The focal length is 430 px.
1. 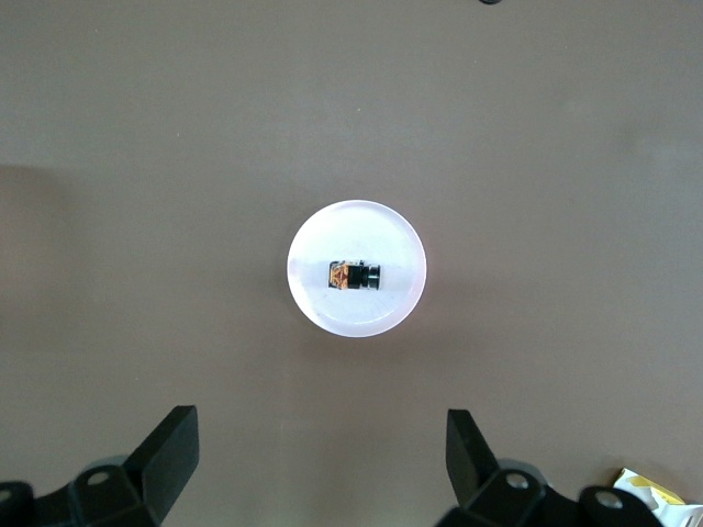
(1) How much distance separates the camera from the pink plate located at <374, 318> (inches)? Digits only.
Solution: 23.1
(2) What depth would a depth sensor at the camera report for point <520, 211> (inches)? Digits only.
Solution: 22.4
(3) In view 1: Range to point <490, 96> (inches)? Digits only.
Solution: 21.5
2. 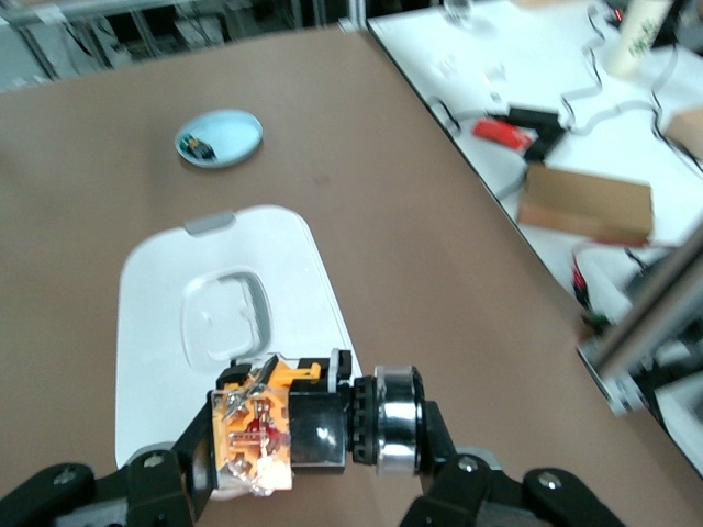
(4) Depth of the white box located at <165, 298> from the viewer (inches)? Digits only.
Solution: 18.8
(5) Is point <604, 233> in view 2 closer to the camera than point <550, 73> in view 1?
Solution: Nope.
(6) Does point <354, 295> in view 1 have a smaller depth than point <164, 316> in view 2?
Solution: Nope.
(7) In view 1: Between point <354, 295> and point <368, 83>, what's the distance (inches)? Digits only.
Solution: 11.0
